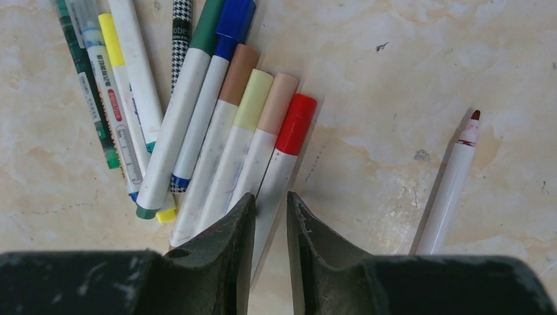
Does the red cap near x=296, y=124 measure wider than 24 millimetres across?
No
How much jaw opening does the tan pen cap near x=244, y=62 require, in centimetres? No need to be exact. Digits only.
1
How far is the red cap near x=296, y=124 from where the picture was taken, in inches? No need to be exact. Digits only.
6
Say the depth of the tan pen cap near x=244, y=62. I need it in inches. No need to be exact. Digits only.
6
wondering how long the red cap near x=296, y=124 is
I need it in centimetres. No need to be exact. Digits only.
3
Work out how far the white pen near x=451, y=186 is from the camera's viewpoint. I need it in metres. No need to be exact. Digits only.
0.13
